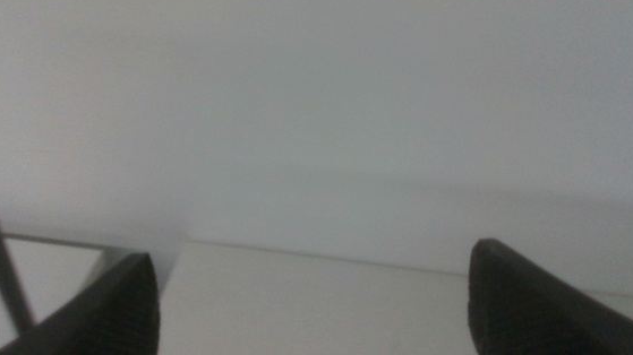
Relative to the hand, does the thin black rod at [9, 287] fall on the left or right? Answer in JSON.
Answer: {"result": "left"}
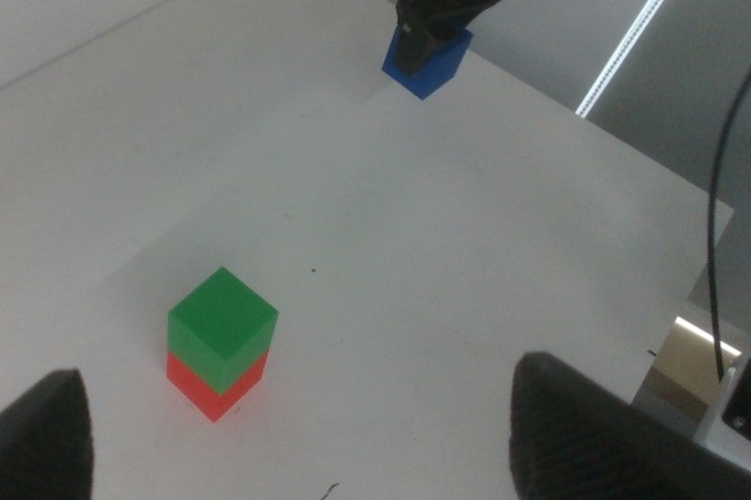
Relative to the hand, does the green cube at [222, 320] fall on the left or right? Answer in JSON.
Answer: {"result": "left"}
